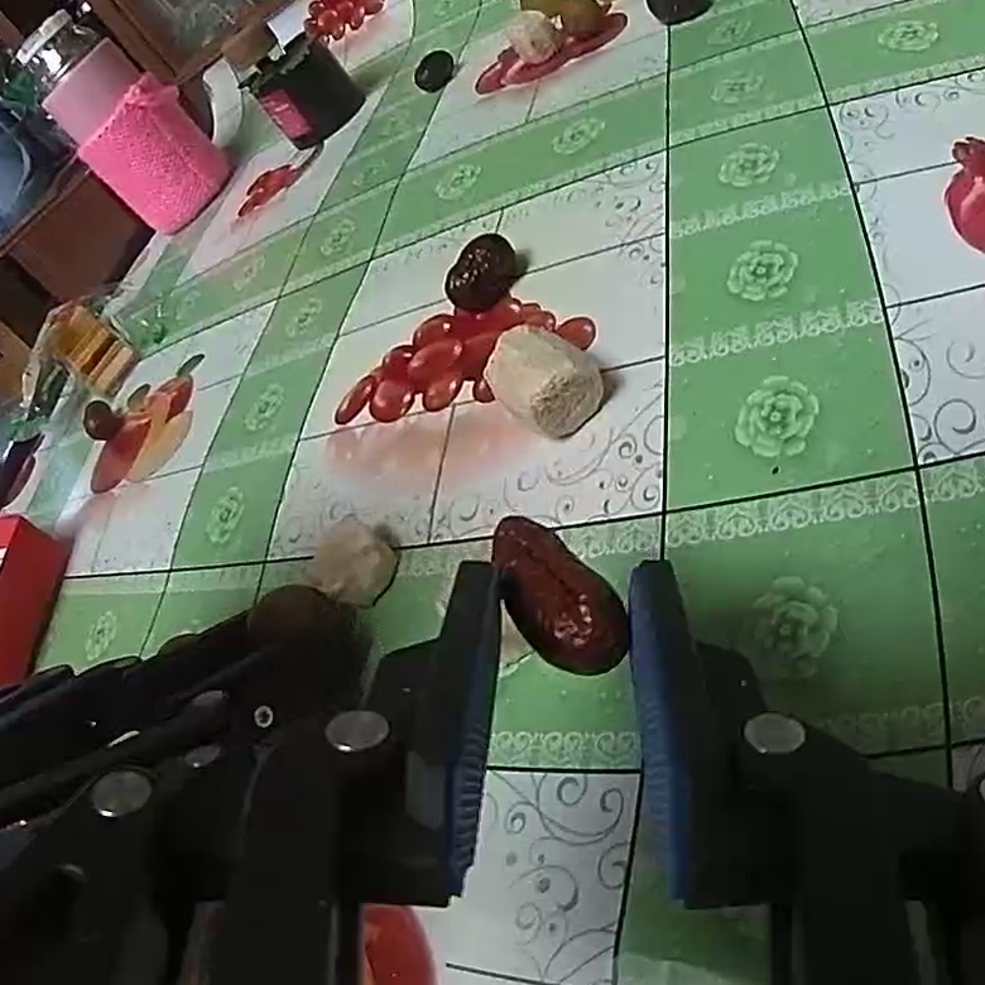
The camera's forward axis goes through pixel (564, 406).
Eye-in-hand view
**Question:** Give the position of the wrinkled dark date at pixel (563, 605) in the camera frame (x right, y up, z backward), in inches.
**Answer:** [0.0, -1.4, -4.8]

